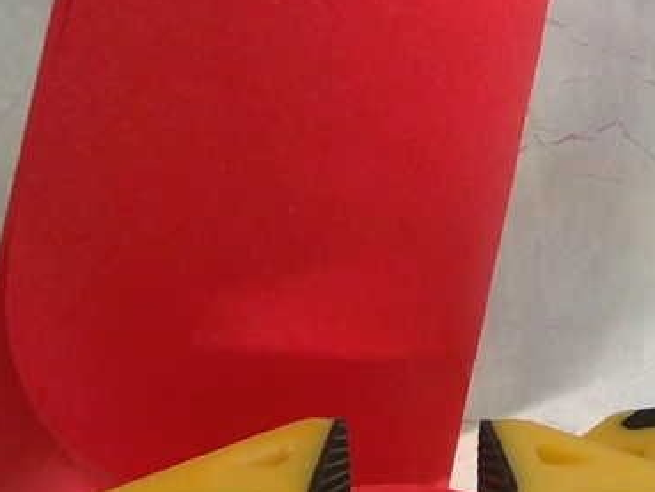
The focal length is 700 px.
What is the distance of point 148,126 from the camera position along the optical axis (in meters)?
0.097

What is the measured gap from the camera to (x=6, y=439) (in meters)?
0.096

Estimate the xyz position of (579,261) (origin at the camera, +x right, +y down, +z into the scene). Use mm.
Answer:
(65, 4, 176)

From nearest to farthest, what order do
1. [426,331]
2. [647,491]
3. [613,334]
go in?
[647,491] → [426,331] → [613,334]

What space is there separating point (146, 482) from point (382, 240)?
0.065 meters

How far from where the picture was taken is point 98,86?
3.61 inches

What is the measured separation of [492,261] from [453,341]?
0.063 feet

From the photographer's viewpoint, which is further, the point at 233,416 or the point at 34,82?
the point at 233,416

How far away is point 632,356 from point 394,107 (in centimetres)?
13.1

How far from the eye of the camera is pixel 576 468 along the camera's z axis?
2.88 inches

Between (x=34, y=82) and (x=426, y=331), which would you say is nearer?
(x=34, y=82)

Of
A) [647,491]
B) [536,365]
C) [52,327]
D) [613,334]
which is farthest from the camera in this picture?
[613,334]

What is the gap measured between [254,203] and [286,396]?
35mm

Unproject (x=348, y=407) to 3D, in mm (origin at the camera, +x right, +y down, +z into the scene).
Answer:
(4, 30, 133)

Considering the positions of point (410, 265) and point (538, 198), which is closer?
point (410, 265)

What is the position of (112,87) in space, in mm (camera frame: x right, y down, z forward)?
(-28, -21, 93)

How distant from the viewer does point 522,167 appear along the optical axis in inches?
5.98

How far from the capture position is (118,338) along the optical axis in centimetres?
10.2

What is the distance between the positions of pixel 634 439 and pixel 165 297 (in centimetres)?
8.8

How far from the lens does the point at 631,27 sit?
0.549 feet

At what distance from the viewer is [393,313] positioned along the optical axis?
134mm

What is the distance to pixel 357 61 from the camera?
0.116 metres
